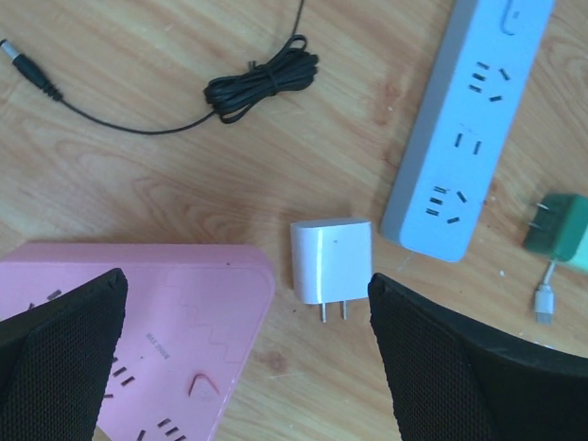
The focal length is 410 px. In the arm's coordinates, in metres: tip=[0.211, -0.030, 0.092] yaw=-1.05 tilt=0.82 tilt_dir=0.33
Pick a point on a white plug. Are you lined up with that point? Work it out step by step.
White plug: pixel (332, 241)
Where the gripper would land if lowered straight down: (229, 265)
Offset right in the image ≈ 0.057 m
Offset up in the image ≈ 0.010 m
Image right, in the arm's axes = (cos(yaw), sin(yaw)) = (cos(-1.05), sin(-1.05)) = (0.498, -0.867)
Image up, in the arm's axes = (-sin(yaw), cos(yaw)) = (0.867, 0.498)
Move = offset right × image right + offset up × image up = 0.057 × (0.498, -0.867) + 0.010 × (0.867, 0.498) = (0.037, -0.044) m
Target = tip + move = (0.211, -0.030) + (0.037, -0.044) = (0.248, -0.074) m
Length of the move = √(0.037² + (-0.044)²) = 0.057 m
Lined up (within 0.02 m)? 0.057 ≥ 0.02, so no
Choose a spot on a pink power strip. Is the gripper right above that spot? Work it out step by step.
Pink power strip: pixel (201, 286)
Where the gripper would land if lowered straight down: (229, 265)
Offset right in the image ≈ -0.012 m
Offset up in the image ≈ -0.009 m
Image right, in the arm's axes = (cos(yaw), sin(yaw)) = (cos(-1.05), sin(-1.05)) = (0.498, -0.867)
Image up, in the arm's axes = (-sin(yaw), cos(yaw)) = (0.867, 0.498)
Move = offset right × image right + offset up × image up = -0.012 × (0.498, -0.867) + (-0.009) × (0.867, 0.498) = (-0.014, 0.006) m
Target = tip + move = (0.211, -0.030) + (-0.014, 0.006) = (0.197, -0.024) m
Length of the move = √((-0.014)² + 0.006²) = 0.015 m
Lined up (within 0.02 m)? 0.015 < 0.02, so yes
